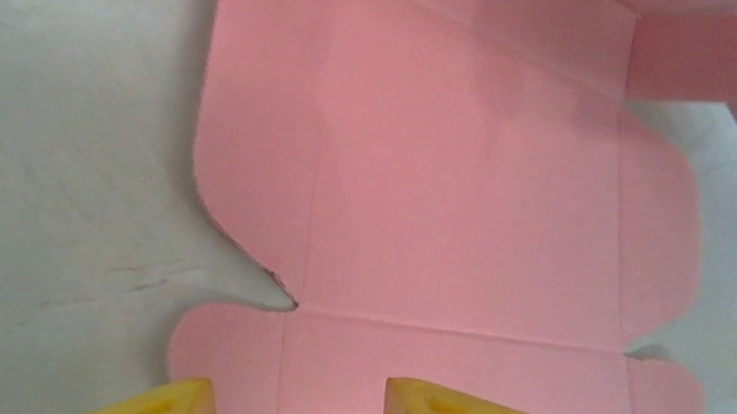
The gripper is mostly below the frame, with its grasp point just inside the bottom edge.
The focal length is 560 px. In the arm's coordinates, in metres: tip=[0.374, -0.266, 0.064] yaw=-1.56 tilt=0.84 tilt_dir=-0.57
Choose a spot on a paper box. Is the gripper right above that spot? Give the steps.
Paper box: at (457, 212)
Going straight down, the gripper lands at: (202, 385)
Gap right in the picture ≈ 0.083 m
Gap up in the picture ≈ 0.047 m
Picture right, in the arm's axes = (cos(yaw), sin(yaw)) = (cos(-1.56), sin(-1.56)) = (0.011, -1.000)
Picture up, in the arm's axes = (-sin(yaw), cos(yaw)) = (1.000, 0.011)
Move = gap right × picture right + gap up × picture up = 0.083 × (0.011, -1.000) + 0.047 × (1.000, 0.011) = (0.048, -0.082) m
Goal = tip + move = (0.374, -0.266) + (0.048, -0.082) = (0.422, -0.348) m
Distance to move = √(0.048² + (-0.082)²) = 0.095 m
Lined up (within 0.02 m)? 0.095 ≥ 0.02, so no
